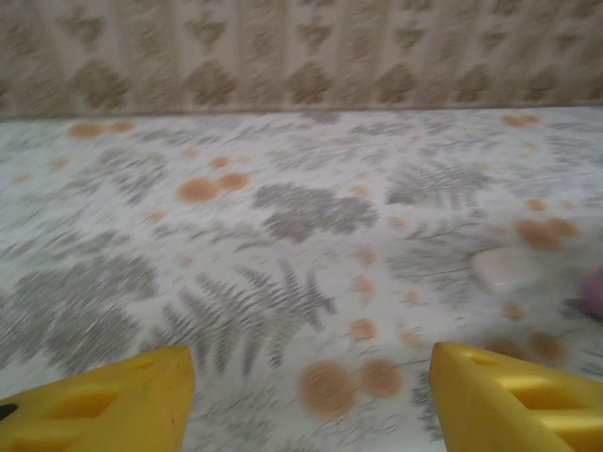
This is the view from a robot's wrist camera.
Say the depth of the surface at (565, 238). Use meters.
0.396m
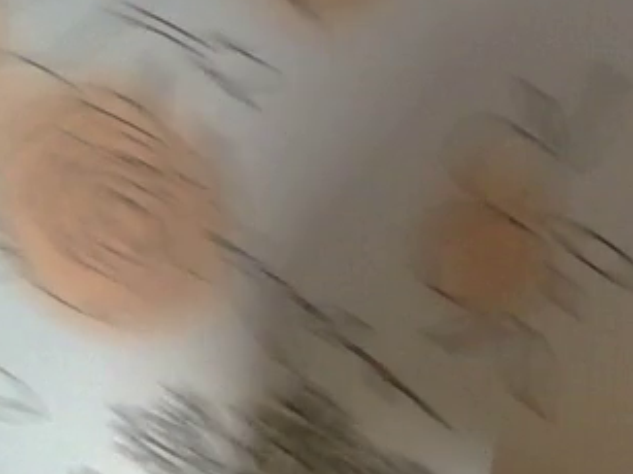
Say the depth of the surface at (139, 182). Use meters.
0.091m
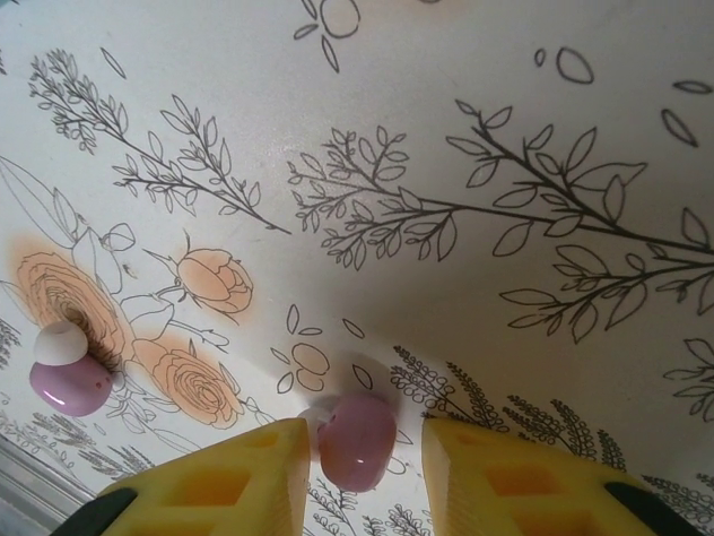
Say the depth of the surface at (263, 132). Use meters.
0.072m
